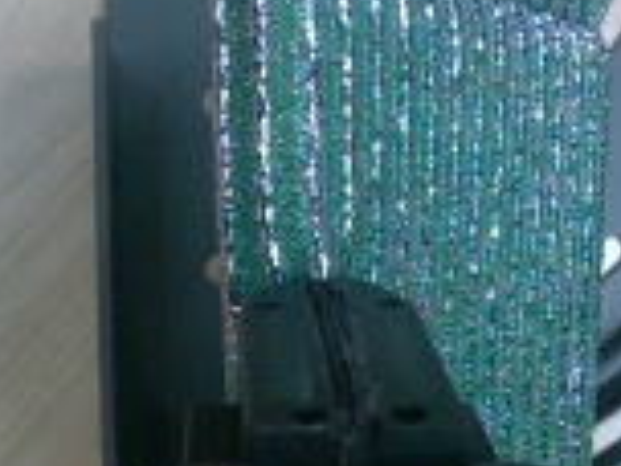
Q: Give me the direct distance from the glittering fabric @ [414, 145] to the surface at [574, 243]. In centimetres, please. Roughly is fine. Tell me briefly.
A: roughly 5 centimetres
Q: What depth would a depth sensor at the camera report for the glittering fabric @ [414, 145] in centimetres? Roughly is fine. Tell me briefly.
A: The depth is 15 centimetres.
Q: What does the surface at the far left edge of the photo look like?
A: Pale, light wood
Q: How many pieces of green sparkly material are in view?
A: One
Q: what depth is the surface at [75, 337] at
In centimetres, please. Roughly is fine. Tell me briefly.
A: The depth is 21 centimetres.
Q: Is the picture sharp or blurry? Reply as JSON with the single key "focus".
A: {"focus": "blurry"}
